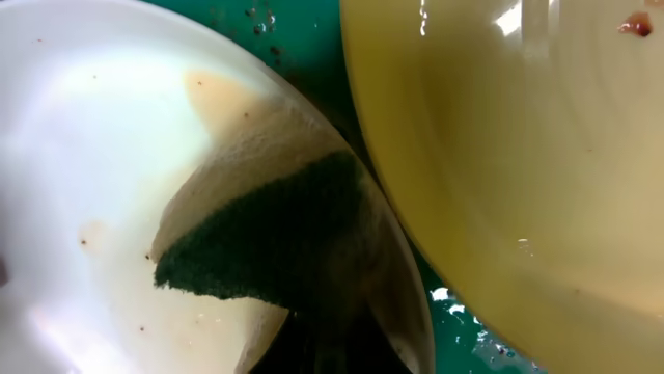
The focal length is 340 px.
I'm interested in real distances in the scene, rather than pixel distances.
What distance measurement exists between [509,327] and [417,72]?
7.5cm

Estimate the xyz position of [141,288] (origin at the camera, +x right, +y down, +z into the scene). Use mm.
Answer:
(-70, 39, 126)

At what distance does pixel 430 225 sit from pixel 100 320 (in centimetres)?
13.7

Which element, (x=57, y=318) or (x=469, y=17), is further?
(x=57, y=318)

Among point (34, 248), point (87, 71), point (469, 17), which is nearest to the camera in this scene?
point (469, 17)

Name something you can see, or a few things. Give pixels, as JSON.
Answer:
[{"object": "green-and-tan sponge", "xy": [265, 255]}]

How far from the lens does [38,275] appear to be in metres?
0.138

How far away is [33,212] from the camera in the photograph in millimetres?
128

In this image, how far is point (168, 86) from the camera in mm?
99

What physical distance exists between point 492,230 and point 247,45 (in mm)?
84

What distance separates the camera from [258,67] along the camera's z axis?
0.300 ft

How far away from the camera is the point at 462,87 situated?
8.4 cm

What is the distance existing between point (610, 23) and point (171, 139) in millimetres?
116

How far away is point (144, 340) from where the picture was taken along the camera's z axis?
0.133 m

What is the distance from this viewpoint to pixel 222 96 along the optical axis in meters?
0.096

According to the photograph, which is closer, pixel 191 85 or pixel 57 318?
pixel 191 85

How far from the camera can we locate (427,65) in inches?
3.31

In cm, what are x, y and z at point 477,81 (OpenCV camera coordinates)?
(3.7, -2.6, 8.2)
